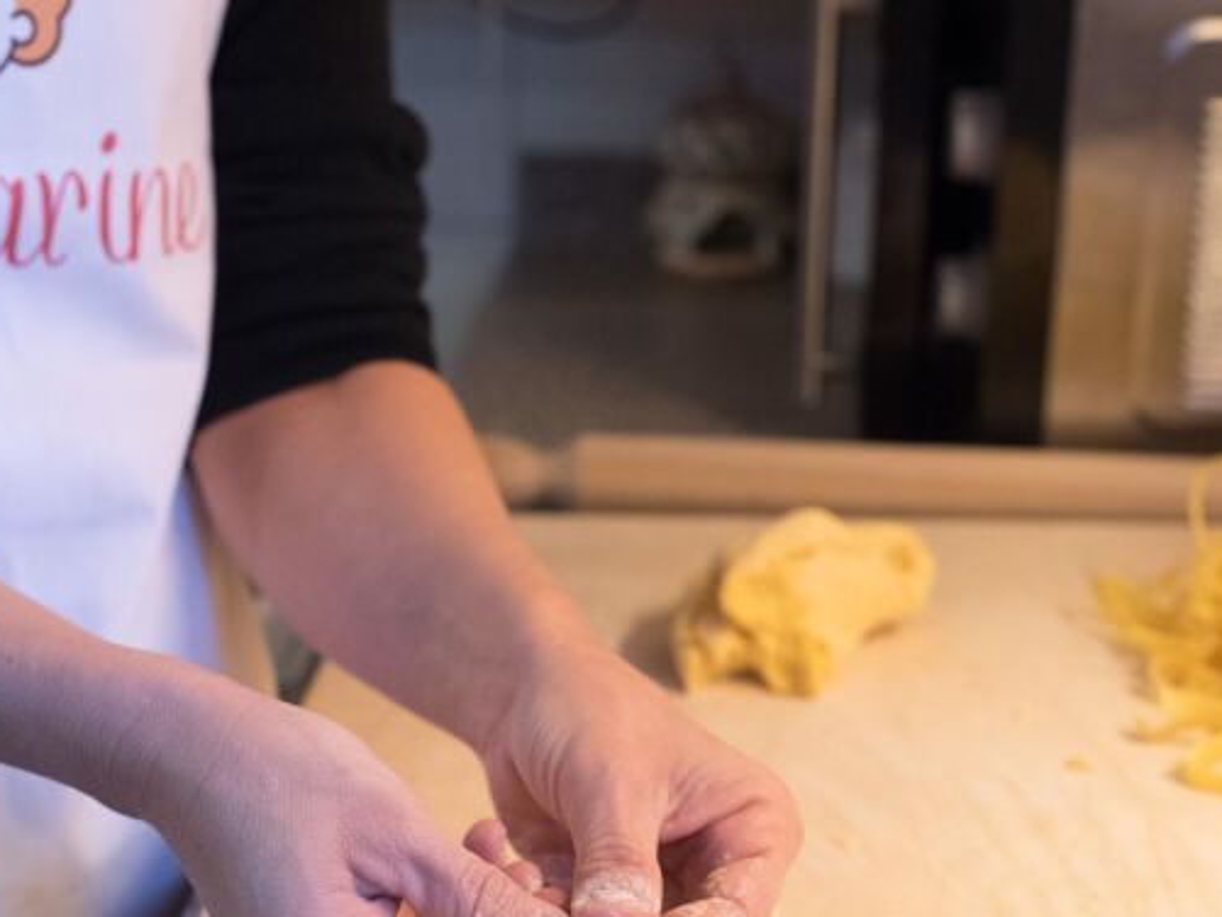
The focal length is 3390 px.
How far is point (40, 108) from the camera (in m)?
1.430
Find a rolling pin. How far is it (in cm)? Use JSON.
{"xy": [940, 479], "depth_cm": 190.1}
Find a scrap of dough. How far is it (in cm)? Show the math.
Position in the image: (801, 601)
Edges: (674, 654), (928, 547)
Span in pixels = √((928 - 674)² + (654 - 547)²) = 276 px
Real span ≈ 13.8 cm
Distance from the camera = focal length · real span / span in pixels = 3390 · 13.8 / 276 = 169.5 cm
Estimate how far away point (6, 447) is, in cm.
144.6
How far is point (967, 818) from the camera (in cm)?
155.5
